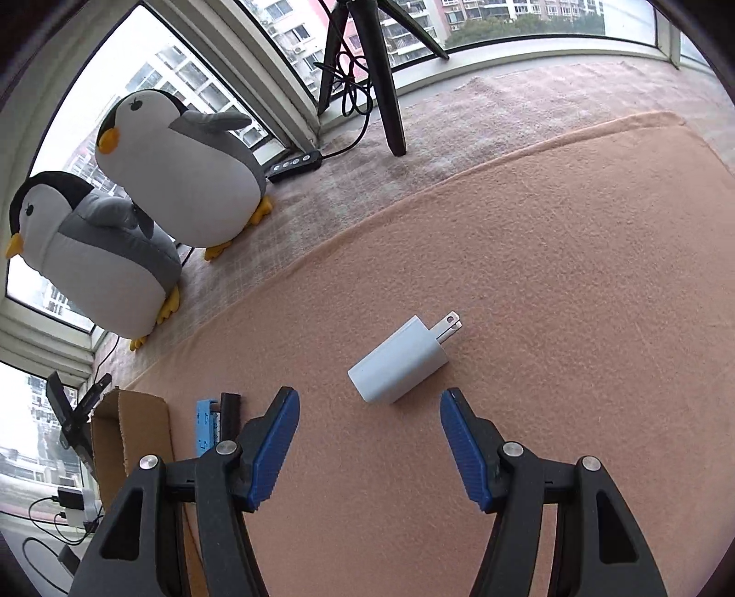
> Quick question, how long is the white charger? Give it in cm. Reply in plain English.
It comes to about 6.3 cm.
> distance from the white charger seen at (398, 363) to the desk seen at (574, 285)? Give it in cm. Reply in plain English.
About 12.0 cm apart.
